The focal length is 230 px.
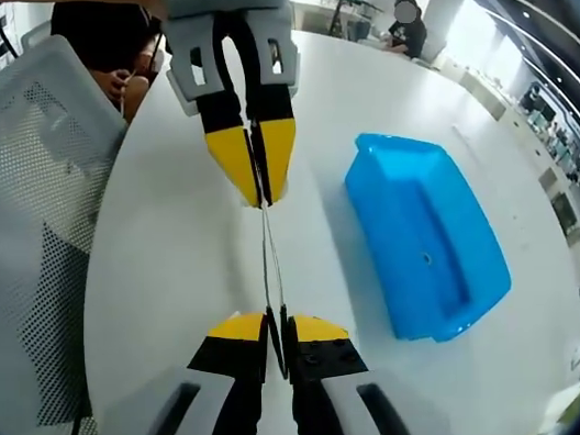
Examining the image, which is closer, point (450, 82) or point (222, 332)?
point (222, 332)

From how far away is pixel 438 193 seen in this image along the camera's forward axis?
21.7cm

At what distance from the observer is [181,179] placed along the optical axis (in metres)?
0.186

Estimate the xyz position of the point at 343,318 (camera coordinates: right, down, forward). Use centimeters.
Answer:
(3.8, 7.1, 15.1)

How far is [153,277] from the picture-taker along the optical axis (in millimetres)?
138

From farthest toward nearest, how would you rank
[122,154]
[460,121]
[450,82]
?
1. [450,82]
2. [460,121]
3. [122,154]

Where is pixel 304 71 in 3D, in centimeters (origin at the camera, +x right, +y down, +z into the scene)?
(2.9, -25.6, 35.2)

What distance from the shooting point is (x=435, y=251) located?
7.73 inches

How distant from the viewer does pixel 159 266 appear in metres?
0.144

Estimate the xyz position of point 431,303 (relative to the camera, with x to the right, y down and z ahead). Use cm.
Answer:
(8.7, 5.3, 11.6)

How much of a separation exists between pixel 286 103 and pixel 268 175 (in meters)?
0.042

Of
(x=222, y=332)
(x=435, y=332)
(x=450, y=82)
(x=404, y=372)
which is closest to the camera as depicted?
(x=222, y=332)

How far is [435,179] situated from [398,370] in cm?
19.6

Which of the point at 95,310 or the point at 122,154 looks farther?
the point at 122,154

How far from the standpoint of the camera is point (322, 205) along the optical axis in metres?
0.199

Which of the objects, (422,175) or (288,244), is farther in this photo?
(422,175)

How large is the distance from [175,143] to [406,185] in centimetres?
25.2

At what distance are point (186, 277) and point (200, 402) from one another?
111mm

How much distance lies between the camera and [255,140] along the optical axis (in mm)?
126

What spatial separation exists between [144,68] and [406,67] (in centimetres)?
86.5

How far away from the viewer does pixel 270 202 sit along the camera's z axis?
0.130m

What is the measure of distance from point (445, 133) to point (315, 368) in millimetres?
459

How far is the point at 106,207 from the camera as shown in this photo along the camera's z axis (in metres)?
0.155
